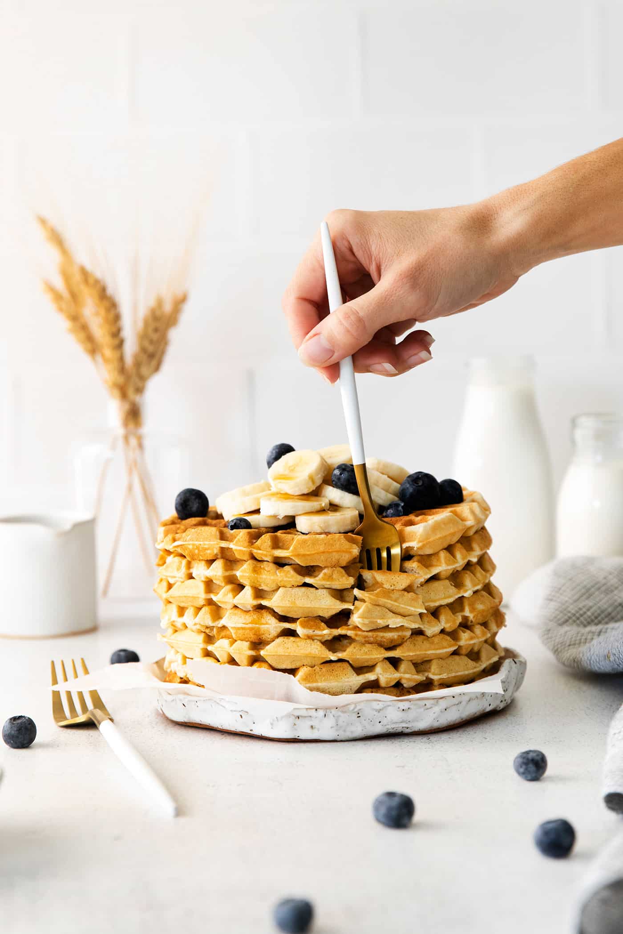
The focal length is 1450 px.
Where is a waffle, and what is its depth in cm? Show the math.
Pixel: (333, 601)
Opposite edges: (157, 589), (499, 606)
Size in pixels = √((499 - 157)² + (606 - 589)²) = 342 px
Real size ≈ 17.9 cm
Distance = focal length × real size / size in pixels = 1450 × 17.9 / 342 = 75.9 cm
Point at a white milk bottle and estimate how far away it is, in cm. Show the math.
Pixel: (508, 465)
Opposite edges: (493, 357), (510, 596)
Size in pixels = √((510 - 493)² + (596 - 357)²) = 240 px
Real size ≈ 18.6 cm
Distance = focal length × real size / size in pixels = 1450 × 18.6 / 240 = 112.4 cm
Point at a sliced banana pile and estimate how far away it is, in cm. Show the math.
Pixel: (309, 491)
Opposite edges: (218, 508), (406, 474)
Size in pixels = √((406 - 218)² + (508 - 474)²) = 191 px
Real size ≈ 10.4 cm
Distance = focal length × real size / size in pixels = 1450 × 10.4 / 191 = 79.0 cm
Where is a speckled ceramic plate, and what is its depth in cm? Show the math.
Pixel: (345, 716)
Opposite edges: (169, 719), (511, 699)
Size in pixels = √((511 - 169)² + (719 - 699)²) = 343 px
Real size ≈ 17.6 cm
Distance = focal length × real size / size in pixels = 1450 × 17.6 / 343 = 74.4 cm
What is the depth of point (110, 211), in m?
1.26
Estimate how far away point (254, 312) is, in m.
1.28
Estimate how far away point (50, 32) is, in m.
1.24
